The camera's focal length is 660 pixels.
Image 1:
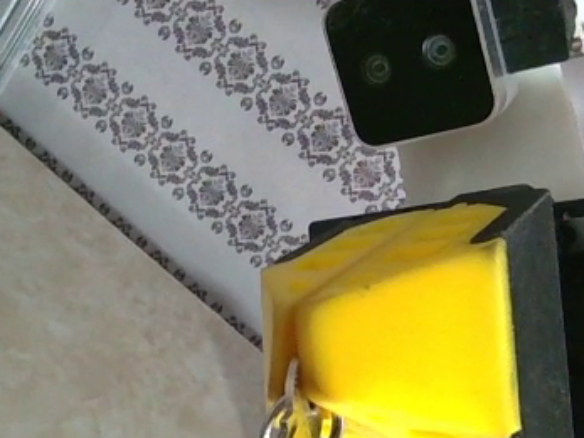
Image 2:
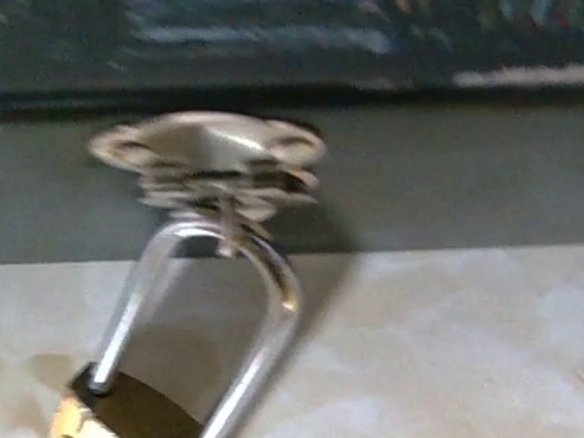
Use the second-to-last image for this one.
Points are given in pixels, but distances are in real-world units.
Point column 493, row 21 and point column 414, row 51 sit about 0.8 in from each other.
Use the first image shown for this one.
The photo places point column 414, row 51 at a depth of 6.8 in.
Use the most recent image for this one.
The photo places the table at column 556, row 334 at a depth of 5.5 in.
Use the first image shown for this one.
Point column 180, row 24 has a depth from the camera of 28.5 in.
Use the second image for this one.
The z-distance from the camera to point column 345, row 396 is 5.4 in.
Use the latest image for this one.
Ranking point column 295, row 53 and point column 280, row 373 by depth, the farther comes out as point column 280, row 373.
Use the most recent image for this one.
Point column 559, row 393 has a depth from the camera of 5.4 in.
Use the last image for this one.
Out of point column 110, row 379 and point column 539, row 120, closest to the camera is point column 539, row 120.
